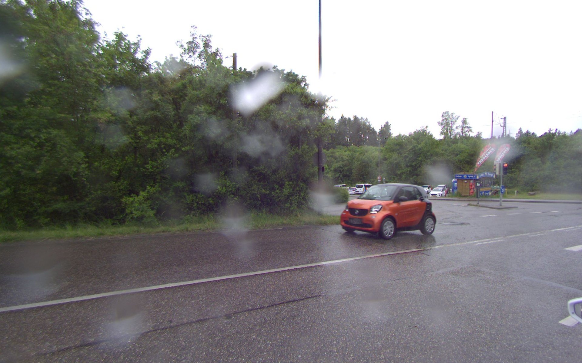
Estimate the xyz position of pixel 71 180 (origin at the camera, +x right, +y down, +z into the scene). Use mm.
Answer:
(-6626, -88, 8932)

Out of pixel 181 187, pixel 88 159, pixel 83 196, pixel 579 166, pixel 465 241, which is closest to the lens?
pixel 465 241

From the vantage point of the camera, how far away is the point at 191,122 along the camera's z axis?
29.7ft

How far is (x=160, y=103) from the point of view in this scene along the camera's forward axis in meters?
9.57

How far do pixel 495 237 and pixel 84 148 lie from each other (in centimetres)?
1188

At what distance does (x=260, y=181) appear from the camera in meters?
11.3

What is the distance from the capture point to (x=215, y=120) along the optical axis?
9653mm

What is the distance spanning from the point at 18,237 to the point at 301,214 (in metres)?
7.91

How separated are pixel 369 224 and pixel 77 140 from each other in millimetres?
9764

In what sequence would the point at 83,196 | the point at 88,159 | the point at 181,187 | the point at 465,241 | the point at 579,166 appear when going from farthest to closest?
the point at 579,166 > the point at 181,187 > the point at 88,159 > the point at 83,196 > the point at 465,241

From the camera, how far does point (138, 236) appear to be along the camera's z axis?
7902 mm

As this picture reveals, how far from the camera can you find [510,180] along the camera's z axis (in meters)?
52.8

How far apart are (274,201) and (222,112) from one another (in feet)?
12.4

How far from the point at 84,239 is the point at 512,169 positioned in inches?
2499

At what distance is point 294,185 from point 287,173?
1.86 ft

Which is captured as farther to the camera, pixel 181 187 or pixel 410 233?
pixel 181 187

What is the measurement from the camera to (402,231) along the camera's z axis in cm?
863

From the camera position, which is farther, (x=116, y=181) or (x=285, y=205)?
(x=285, y=205)

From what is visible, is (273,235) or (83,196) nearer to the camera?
(83,196)

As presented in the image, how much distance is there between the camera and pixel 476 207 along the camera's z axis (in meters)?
19.4

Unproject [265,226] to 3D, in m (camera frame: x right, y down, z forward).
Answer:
(-0.88, 1.33, 9.70)

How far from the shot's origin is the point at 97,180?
8760 millimetres

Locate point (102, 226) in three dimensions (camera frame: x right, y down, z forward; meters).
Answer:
(-5.55, 1.19, 8.67)
